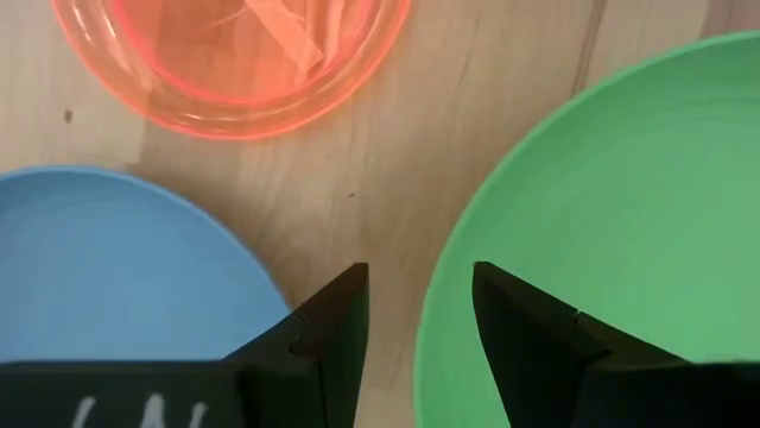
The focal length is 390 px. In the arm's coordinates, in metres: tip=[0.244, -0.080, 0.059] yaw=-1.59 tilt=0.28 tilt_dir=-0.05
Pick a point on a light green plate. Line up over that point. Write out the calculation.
Light green plate: at (618, 226)
Going straight down, the gripper lands at: (404, 250)
Offset right in the picture ≈ 0.095 m
Offset up in the picture ≈ 0.011 m
Picture right, in the arm's axes = (cos(yaw), sin(yaw)) = (cos(-1.59), sin(-1.59)) = (-0.019, -1.000)
Picture up, in the arm's axes = (-sin(yaw), cos(yaw)) = (1.000, -0.019)
Move = offset right × picture right + offset up × picture up = 0.095 × (-0.019, -1.000) + 0.011 × (1.000, -0.019) = (0.009, -0.095) m
Target = tip + move = (0.244, -0.080) + (0.009, -0.095) = (0.253, -0.175) m
Length of the move = √(0.009² + (-0.095)²) = 0.095 m
Already lined up (within 0.02 m)? 0.095 ≥ 0.02, so no
